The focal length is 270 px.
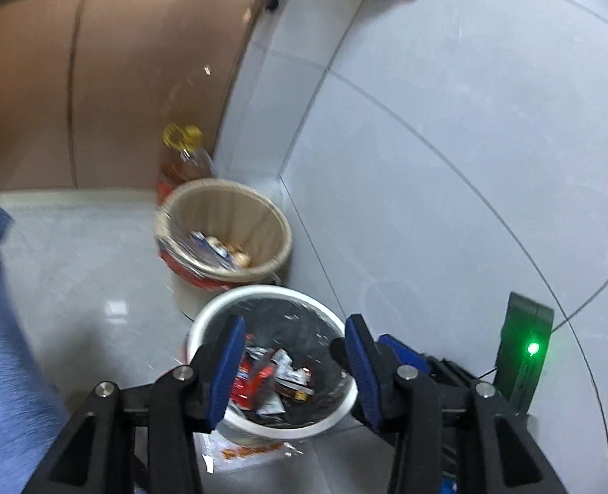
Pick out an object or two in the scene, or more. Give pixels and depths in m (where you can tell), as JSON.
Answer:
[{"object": "clear liner", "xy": [273, 225]}, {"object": "grey tiled wall", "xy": [477, 127], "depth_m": 0.238}, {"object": "black liner", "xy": [285, 321], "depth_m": 0.457}, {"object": "yellow cap", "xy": [194, 135], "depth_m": 0.584}]

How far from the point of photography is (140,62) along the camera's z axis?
1.490 ft

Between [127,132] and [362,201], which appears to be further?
[127,132]

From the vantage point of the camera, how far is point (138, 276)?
0.64m

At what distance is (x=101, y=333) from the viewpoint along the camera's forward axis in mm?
499

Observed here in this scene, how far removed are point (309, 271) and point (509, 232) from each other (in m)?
0.40

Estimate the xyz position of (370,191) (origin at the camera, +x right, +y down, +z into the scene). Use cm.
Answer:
(10.2, -8.5, 40.4)

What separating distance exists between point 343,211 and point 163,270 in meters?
0.53

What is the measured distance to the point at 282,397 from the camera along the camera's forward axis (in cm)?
40.5

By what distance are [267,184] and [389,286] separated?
16.55 inches

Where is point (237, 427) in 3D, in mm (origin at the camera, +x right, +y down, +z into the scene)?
(-73, 203, 251)

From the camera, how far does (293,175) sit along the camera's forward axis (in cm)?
62.3

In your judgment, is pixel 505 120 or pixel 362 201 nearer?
pixel 505 120

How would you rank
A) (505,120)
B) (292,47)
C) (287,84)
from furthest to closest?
(287,84)
(292,47)
(505,120)

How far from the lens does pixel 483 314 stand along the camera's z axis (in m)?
0.24

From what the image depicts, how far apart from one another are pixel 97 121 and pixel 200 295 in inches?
21.42

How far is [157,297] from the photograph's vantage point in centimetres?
63.4

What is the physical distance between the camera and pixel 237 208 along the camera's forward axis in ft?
2.14
